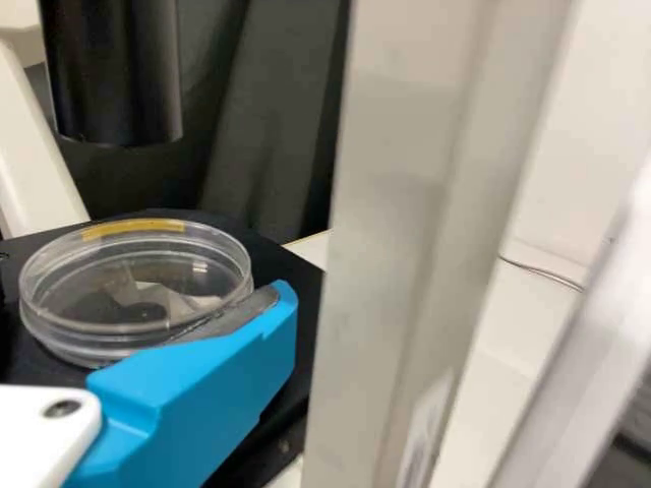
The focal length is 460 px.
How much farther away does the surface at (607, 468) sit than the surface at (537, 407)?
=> 3.3 centimeters
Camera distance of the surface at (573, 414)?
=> 12.3 centimeters
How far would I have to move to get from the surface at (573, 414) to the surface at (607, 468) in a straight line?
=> 6.4 centimeters
